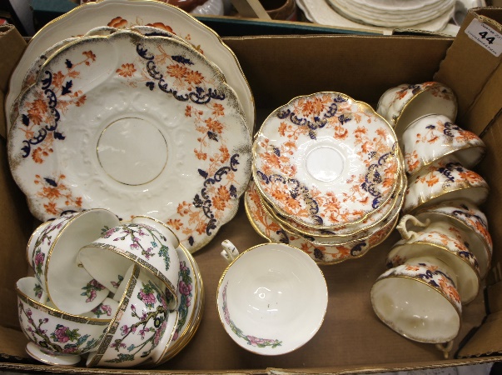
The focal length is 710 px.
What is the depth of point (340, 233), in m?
0.597
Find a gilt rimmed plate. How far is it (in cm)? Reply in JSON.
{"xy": [133, 136], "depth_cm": 64.2}
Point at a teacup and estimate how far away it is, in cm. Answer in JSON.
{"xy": [270, 297], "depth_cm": 62.7}
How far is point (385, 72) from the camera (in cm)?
67.0
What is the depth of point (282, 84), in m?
0.686
